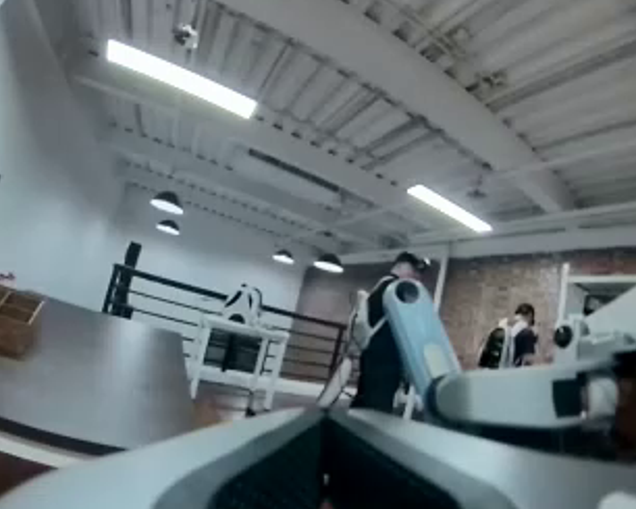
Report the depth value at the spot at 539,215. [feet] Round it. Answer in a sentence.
The depth of the spot at 539,215 is 12 feet.
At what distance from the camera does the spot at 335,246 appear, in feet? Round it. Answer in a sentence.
The spot at 335,246 has a depth from the camera of 20 feet.
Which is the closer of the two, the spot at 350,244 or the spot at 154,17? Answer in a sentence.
In the depth comparison of the spot at 350,244 and the spot at 154,17, the closer one is the spot at 154,17.
